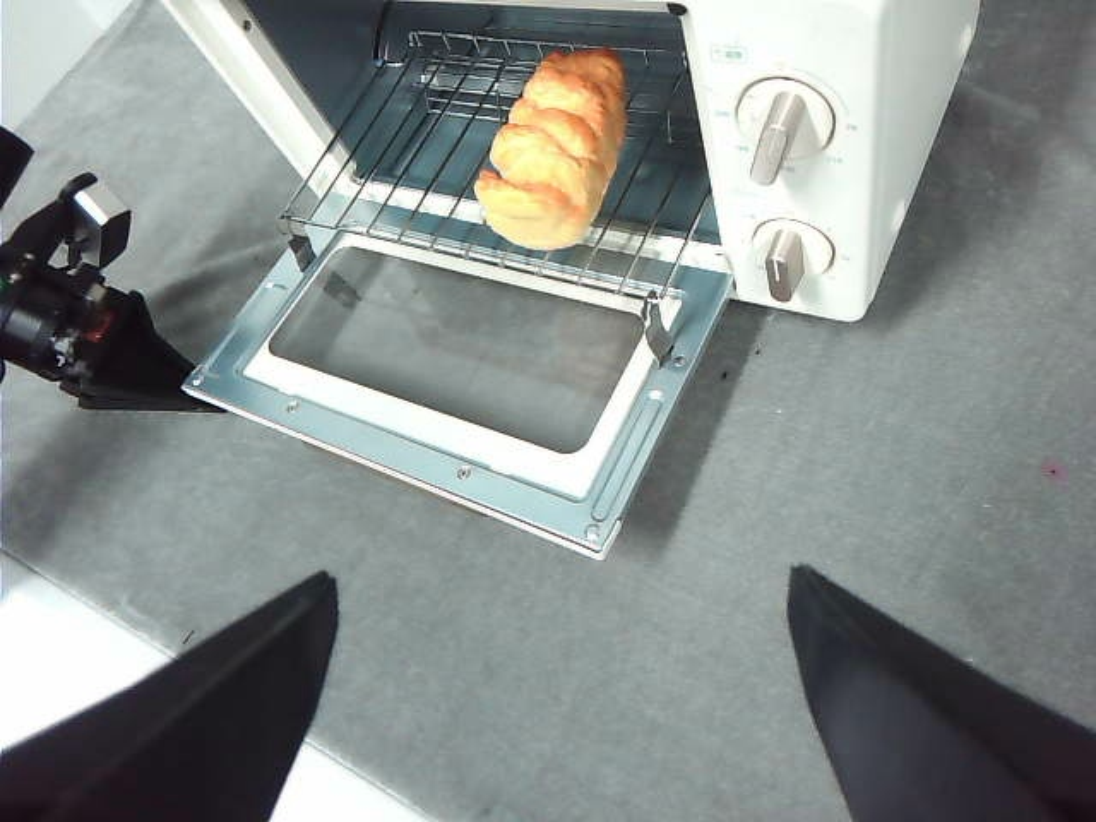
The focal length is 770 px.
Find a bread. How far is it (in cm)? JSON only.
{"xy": [557, 149], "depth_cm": 36.0}
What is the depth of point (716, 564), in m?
0.371
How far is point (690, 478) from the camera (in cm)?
39.6
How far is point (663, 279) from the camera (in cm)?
41.5
